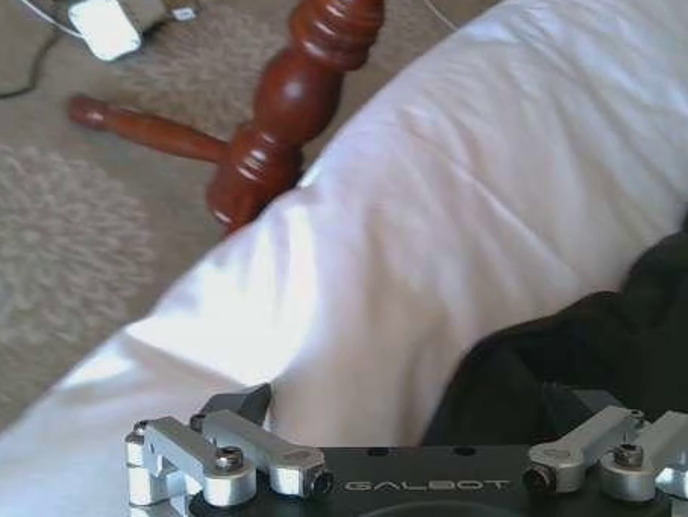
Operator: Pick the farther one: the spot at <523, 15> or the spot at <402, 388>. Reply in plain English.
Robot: Farther: the spot at <523, 15>
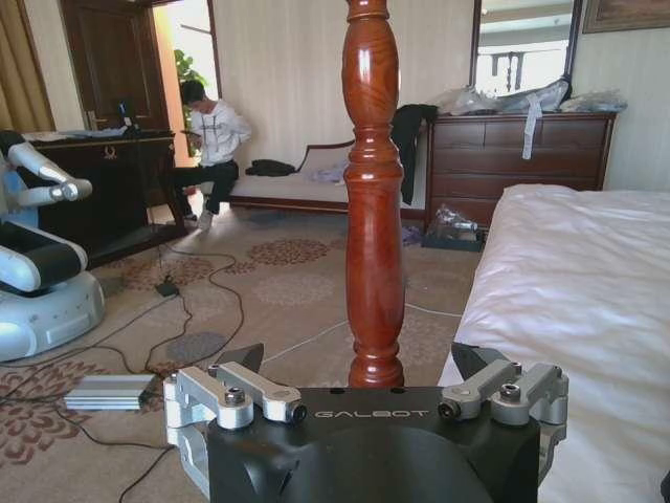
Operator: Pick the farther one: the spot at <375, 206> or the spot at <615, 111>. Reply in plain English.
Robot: Farther: the spot at <615, 111>
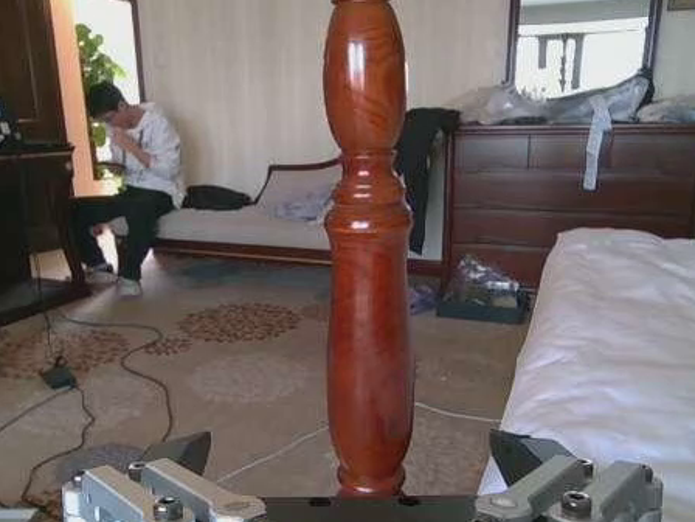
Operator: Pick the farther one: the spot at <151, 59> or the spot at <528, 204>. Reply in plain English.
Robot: Farther: the spot at <151, 59>
